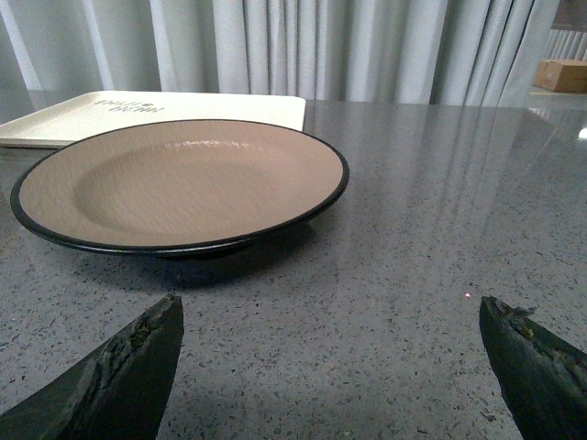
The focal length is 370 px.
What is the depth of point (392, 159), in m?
0.42
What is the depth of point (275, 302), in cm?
20.9
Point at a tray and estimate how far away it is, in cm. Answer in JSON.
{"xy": [93, 114], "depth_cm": 56.8}
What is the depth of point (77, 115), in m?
0.56
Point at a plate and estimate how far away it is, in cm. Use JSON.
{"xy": [176, 188], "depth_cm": 28.9}
